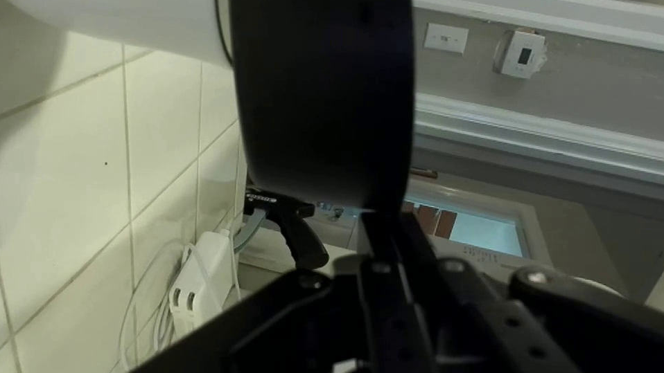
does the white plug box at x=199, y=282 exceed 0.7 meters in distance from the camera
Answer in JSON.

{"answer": false}

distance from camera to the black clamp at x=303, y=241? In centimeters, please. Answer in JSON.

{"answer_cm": 65.4}

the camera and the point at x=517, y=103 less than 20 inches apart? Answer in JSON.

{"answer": false}

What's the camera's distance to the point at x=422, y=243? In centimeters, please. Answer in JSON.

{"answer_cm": 14.4}

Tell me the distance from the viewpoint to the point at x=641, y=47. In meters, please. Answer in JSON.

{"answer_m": 1.371}

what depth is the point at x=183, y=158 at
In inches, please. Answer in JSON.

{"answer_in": 16.9}

